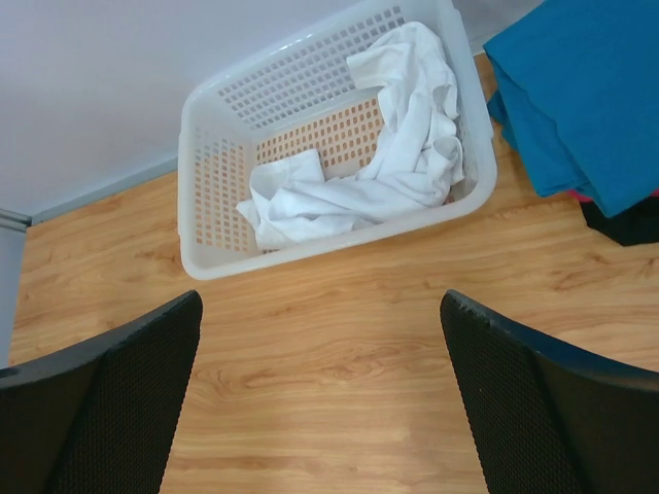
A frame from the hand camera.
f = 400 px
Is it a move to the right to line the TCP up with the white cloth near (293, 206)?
Nope.
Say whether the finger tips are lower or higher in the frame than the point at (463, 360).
The finger tips are higher in the frame.
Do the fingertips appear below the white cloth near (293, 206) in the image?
Yep.
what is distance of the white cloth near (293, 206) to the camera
Its depth is about 44.5cm.
